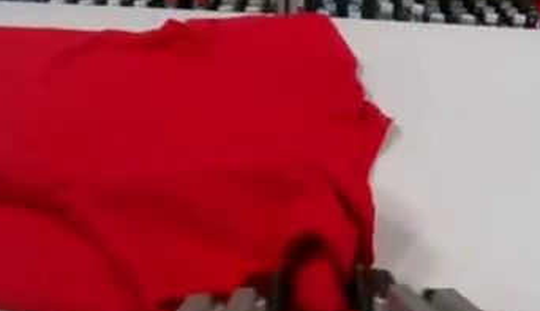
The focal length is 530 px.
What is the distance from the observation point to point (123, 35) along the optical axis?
1.654ft

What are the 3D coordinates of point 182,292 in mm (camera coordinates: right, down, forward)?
(-41, 66, 251)

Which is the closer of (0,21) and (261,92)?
(261,92)

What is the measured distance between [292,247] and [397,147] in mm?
137

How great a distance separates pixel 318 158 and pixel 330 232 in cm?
8.3

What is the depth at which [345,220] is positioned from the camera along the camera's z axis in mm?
252

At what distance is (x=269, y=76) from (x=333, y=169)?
15.4 centimetres

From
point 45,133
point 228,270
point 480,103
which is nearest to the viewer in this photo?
point 228,270

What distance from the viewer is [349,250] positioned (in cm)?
24.2

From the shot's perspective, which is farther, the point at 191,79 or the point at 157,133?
the point at 191,79

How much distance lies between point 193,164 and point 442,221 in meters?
0.15

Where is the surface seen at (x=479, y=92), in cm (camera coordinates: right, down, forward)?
(17.4, -5.3, 42.4)

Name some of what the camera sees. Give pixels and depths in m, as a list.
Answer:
- shirt (90, 142): 0.342 m

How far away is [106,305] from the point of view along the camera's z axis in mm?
230

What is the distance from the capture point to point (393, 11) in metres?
1.42

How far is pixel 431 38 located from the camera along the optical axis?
533mm

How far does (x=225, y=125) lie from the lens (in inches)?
14.33

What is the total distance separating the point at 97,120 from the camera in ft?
1.22
